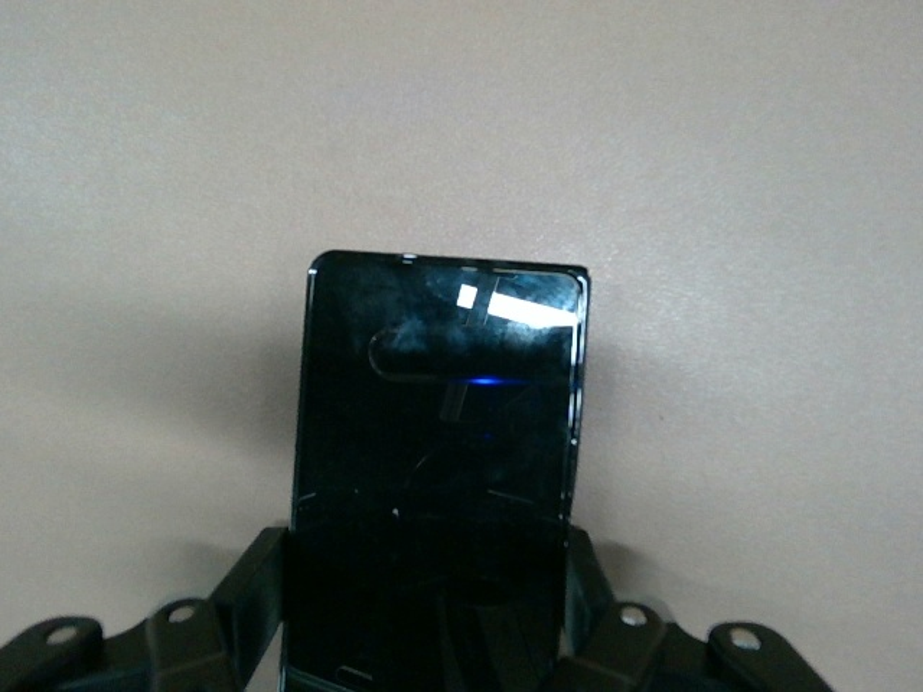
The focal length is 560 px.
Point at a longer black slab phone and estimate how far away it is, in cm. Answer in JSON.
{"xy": [443, 364], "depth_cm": 12.5}
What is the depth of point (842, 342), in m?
0.14
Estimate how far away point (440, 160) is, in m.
0.15
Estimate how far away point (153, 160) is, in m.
0.15
